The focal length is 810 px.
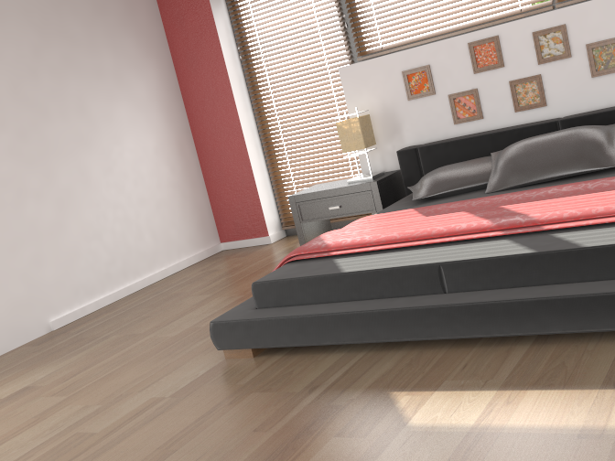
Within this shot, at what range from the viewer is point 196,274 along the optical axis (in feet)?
19.5

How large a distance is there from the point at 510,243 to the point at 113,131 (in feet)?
11.7

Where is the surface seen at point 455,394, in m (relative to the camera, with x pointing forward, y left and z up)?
(2.66, -0.48, -0.54)

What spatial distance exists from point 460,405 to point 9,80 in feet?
12.6

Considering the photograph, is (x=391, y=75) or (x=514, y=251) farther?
(x=391, y=75)

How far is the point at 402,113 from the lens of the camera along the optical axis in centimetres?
556

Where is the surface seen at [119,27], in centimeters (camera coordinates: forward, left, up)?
(606, 141, 151)

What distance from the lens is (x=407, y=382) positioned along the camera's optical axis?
2863 mm

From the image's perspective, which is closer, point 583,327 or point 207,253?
point 583,327

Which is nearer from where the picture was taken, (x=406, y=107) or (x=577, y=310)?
(x=577, y=310)

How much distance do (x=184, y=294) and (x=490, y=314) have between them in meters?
2.83

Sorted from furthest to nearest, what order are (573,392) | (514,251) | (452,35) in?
(452,35) → (514,251) → (573,392)

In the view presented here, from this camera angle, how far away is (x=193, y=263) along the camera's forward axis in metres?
6.42

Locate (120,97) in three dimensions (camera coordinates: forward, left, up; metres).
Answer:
(5.98, 1.38, 0.98)

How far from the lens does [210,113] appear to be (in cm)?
649

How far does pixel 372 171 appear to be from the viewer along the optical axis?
5791 mm

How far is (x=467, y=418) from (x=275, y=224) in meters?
4.26

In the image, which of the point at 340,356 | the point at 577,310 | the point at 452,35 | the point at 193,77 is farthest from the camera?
the point at 193,77

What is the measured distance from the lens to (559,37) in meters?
4.93

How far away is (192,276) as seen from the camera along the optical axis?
19.4 ft

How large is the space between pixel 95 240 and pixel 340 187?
5.71 feet

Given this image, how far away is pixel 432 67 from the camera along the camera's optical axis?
5.38 metres

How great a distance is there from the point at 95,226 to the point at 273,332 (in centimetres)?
258
